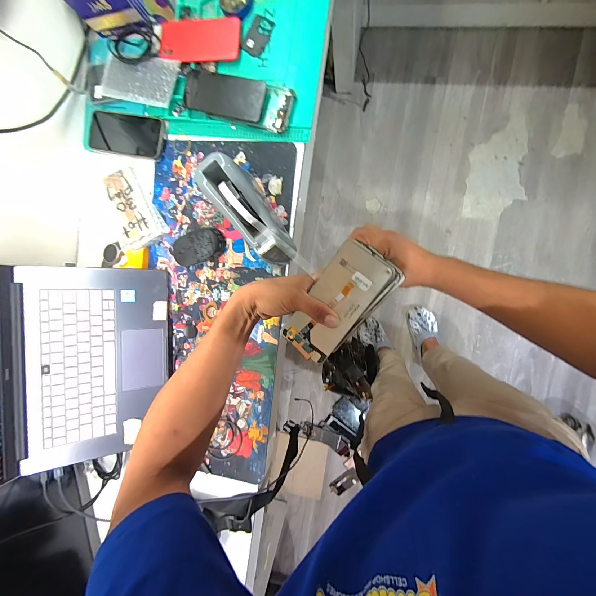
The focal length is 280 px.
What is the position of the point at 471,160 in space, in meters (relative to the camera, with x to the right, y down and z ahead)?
(0.734, -0.581, 1.188)

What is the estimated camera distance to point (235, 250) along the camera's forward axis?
0.561 meters

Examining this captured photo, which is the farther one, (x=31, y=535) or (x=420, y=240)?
(x=420, y=240)

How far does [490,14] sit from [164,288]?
1.621m

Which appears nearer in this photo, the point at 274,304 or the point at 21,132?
the point at 274,304

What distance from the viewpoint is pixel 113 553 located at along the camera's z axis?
0.228 metres

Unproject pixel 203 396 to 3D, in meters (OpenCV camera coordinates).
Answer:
(-0.112, 0.118, 0.334)

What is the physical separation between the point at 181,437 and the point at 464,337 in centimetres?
122.5

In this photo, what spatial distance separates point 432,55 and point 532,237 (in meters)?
0.878

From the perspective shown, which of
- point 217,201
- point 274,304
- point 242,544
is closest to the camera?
point 274,304

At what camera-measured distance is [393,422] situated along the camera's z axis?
56.9cm

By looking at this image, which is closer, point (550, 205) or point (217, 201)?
point (217, 201)

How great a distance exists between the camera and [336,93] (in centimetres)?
126.1

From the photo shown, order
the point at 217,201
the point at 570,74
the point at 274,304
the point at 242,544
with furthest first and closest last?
the point at 570,74 > the point at 242,544 > the point at 217,201 > the point at 274,304

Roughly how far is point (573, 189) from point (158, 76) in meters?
1.492

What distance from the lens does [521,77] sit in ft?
3.798

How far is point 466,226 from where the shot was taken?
1.202 meters

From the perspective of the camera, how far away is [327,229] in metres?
1.306

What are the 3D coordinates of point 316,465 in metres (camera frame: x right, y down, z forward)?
(0.085, 0.787, 1.319)

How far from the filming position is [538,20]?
3.625ft

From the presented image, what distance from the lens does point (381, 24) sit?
3.894 feet

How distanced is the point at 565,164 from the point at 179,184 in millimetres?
1460

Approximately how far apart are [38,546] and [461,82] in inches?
80.11
